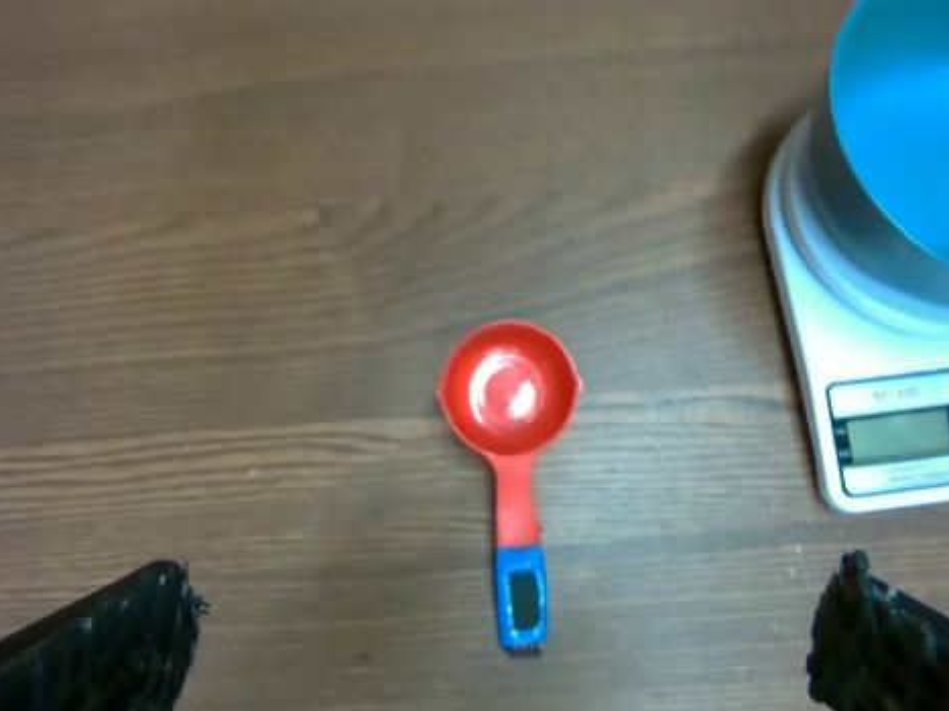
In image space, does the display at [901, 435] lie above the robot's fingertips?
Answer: Yes.
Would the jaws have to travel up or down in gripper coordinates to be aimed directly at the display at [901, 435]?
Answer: Down.
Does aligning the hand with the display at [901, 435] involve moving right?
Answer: Yes
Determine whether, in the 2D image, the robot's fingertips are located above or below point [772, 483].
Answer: Below.
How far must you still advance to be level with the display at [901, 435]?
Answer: About 198 mm.
